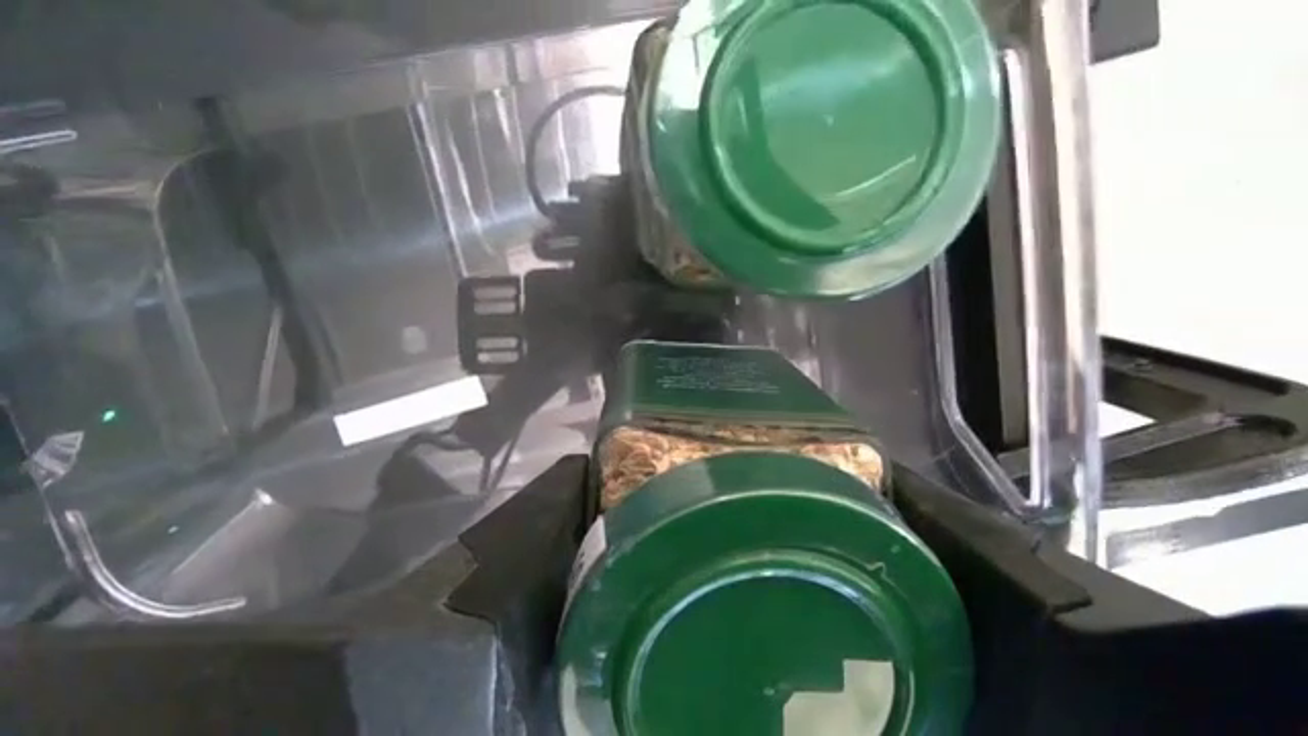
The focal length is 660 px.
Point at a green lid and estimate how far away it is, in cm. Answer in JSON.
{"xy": [765, 622], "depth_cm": 7.1}
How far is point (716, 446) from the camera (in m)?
0.09
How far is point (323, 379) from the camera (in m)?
0.20
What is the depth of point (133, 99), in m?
0.18
